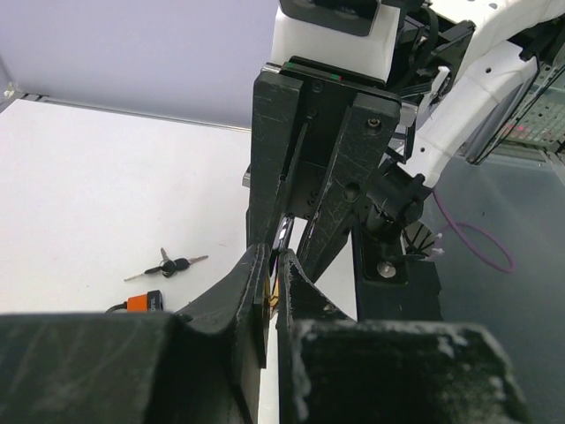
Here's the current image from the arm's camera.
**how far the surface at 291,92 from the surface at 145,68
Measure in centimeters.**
approx 67.0 cm

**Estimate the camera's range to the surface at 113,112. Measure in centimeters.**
The camera is 72.7 cm from the surface at 113,112.

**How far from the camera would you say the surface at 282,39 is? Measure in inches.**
Roughly 6.5 in from the viewpoint.

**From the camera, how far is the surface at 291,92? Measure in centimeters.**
15.7 cm.

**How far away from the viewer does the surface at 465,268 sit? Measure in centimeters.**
I'd estimate 58.5 cm.

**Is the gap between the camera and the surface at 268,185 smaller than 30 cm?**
Yes.

